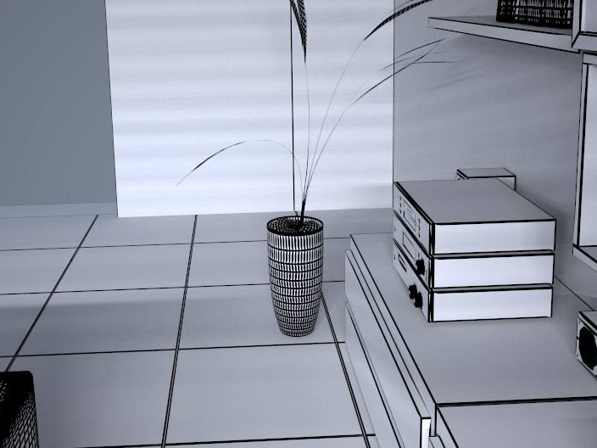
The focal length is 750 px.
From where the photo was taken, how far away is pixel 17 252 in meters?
3.92

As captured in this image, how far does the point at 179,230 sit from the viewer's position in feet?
13.9

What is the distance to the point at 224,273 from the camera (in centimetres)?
361

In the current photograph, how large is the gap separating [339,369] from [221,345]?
18.5 inches

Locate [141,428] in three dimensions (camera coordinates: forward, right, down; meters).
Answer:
(2.39, -0.49, 0.63)

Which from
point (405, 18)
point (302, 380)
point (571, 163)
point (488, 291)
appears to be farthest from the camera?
point (405, 18)

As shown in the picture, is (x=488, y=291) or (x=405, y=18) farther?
(x=405, y=18)

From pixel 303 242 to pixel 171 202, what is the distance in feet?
6.13

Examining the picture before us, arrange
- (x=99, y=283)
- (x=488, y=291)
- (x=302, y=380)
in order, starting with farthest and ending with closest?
(x=99, y=283)
(x=302, y=380)
(x=488, y=291)

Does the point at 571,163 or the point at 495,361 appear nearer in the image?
the point at 495,361

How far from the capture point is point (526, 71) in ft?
8.00

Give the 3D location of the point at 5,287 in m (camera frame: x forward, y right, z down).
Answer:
(3.47, -1.36, 0.29)

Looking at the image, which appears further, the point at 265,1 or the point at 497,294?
the point at 265,1

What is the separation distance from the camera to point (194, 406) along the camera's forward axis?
2510mm

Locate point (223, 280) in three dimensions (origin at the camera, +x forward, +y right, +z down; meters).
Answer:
(3.53, -0.35, 0.26)

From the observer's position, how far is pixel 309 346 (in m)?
2.91

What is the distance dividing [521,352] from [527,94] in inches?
37.1

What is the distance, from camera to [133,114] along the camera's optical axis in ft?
14.1

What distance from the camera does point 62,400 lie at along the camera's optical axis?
8.34 feet

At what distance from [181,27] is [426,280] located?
2.71m

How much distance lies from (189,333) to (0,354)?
713mm

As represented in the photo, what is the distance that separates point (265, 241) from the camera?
13.3ft

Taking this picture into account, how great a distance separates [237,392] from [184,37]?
2.33 meters
